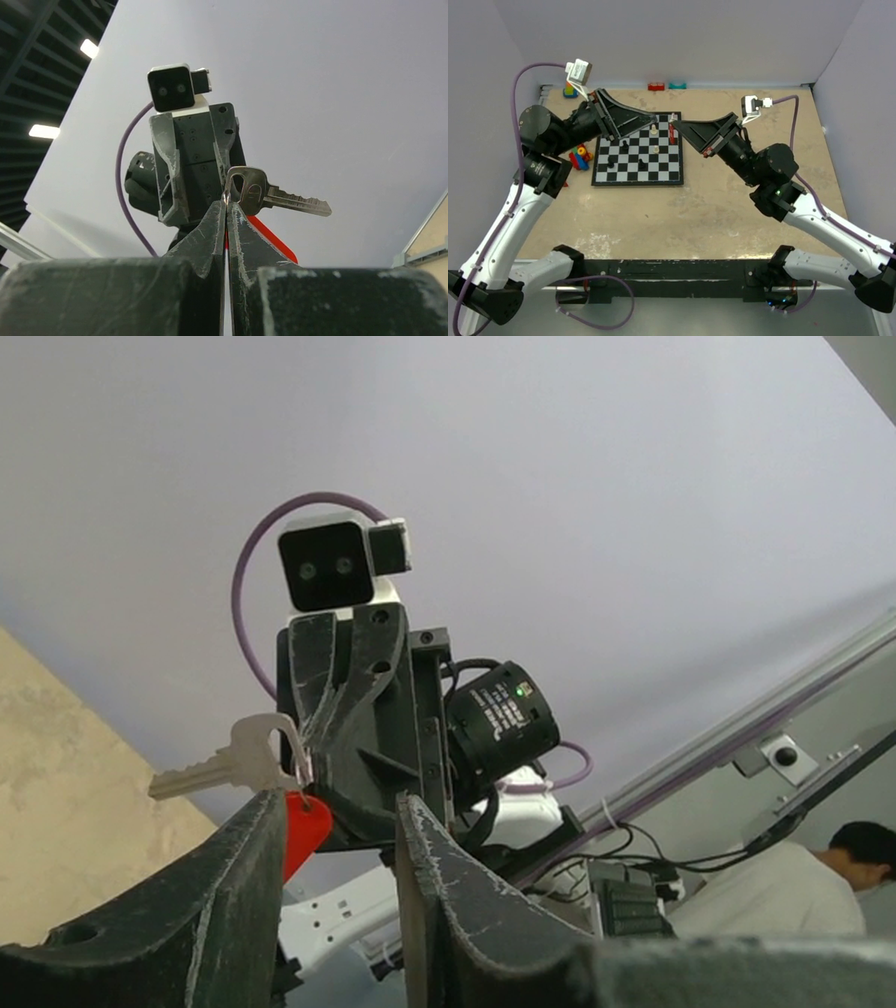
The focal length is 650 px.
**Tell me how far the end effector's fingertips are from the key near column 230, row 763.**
~4.8 centimetres

